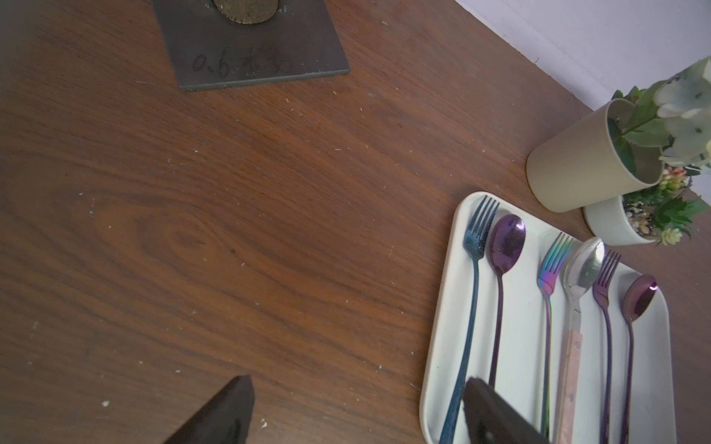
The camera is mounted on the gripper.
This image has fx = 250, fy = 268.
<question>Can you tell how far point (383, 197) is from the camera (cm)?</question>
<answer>24.5</answer>
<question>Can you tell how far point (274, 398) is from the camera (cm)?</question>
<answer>17.5</answer>
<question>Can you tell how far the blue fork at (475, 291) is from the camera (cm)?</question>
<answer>23.8</answer>
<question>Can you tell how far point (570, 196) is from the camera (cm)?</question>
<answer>27.5</answer>
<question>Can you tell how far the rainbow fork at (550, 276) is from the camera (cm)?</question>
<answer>27.6</answer>
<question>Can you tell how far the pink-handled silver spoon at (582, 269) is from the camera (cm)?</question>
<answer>26.9</answer>
